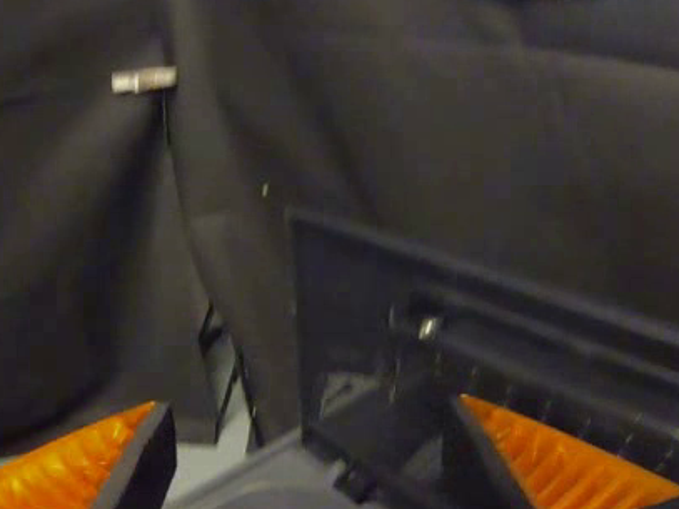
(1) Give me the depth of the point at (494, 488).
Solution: 10.8 cm.
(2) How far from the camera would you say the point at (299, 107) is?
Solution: 73.3 cm.
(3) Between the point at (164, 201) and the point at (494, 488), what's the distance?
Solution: 92.9 cm.
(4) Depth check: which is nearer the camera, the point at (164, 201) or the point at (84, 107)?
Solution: The point at (84, 107).
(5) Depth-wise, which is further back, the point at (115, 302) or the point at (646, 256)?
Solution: The point at (115, 302).
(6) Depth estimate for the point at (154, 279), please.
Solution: 100.7 cm.
